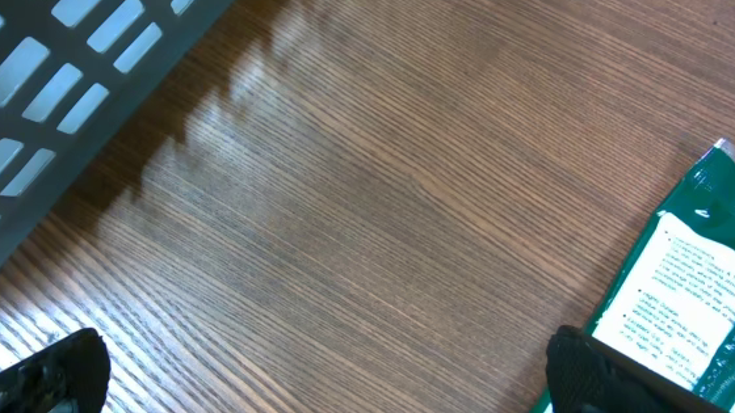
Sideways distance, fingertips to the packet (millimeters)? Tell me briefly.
Measured sideways from the fingers, the position of the packet is 165 mm right.
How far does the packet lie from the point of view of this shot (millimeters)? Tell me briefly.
Relative to the camera, the packet sits at a depth of 203 mm.
